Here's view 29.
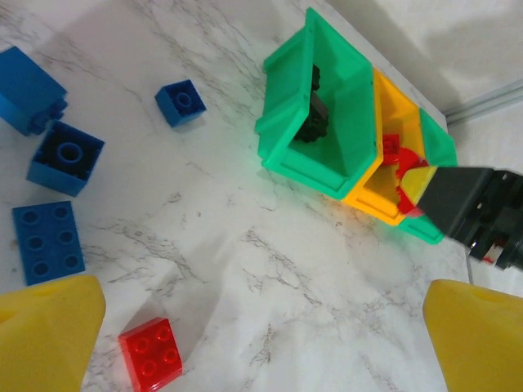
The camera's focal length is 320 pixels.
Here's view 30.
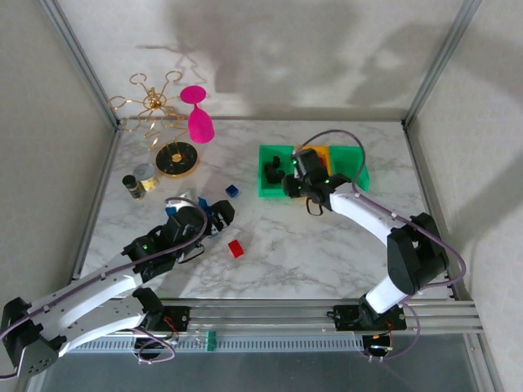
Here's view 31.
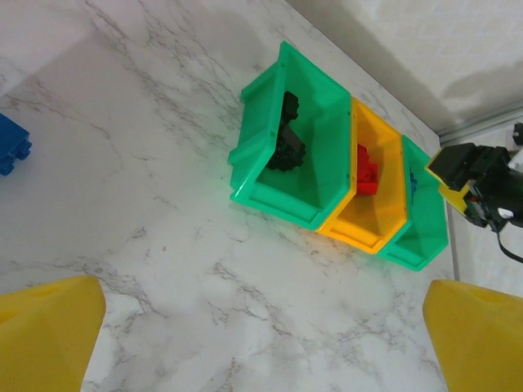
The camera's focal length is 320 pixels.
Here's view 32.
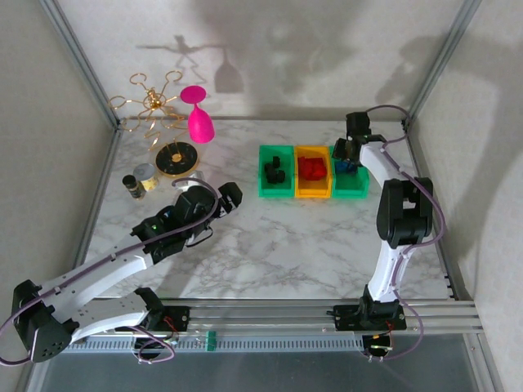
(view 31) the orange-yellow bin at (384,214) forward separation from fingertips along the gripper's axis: 31 cm
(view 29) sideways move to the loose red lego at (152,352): 8 cm to the left
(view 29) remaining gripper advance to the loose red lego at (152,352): 7 cm
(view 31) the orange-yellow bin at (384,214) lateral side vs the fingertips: right
